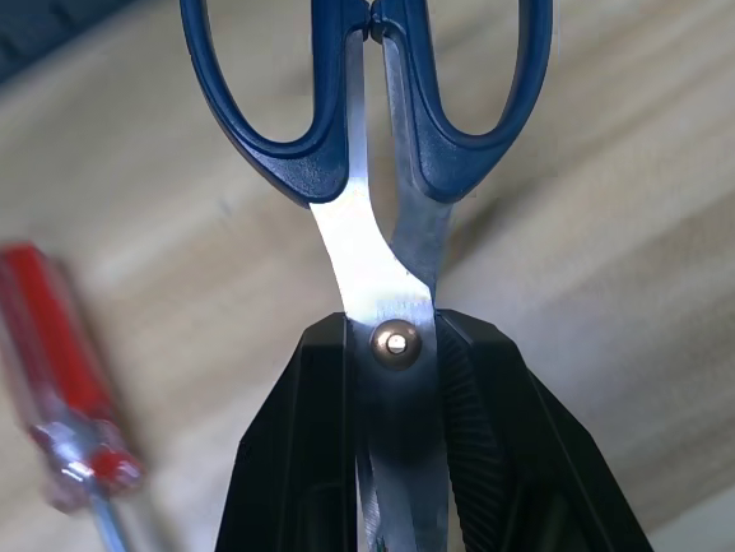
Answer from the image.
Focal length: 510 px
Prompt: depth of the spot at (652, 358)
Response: Approximately 5.3 in.

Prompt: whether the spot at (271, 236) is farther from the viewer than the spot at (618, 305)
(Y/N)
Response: Y.

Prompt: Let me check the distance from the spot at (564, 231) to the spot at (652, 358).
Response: Approximately 1.6 in.

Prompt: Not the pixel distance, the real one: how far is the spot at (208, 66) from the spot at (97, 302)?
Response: Approximately 4.3 in.

